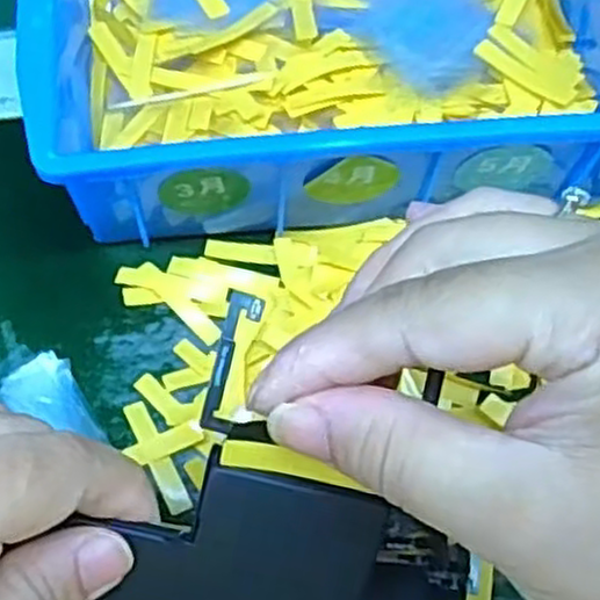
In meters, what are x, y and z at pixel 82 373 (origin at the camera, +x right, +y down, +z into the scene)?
(-0.074, 0.025, 0.283)

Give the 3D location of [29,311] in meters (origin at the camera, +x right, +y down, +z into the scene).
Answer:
(-0.095, 0.004, 0.290)

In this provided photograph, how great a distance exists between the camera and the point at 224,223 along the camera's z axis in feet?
1.01

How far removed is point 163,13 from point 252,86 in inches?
1.87

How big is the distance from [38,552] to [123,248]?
0.14m

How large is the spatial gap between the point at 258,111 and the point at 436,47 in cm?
7.1

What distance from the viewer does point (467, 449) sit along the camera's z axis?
152 millimetres

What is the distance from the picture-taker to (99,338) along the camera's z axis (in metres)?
0.29

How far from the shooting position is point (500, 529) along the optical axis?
0.15 meters

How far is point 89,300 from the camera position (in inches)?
11.51

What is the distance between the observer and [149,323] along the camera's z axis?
291 millimetres

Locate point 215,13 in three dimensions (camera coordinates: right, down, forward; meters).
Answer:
(-0.032, -0.104, 0.315)

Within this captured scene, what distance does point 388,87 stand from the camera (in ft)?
1.02

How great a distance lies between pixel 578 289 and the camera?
0.14 metres

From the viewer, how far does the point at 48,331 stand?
11.32 inches
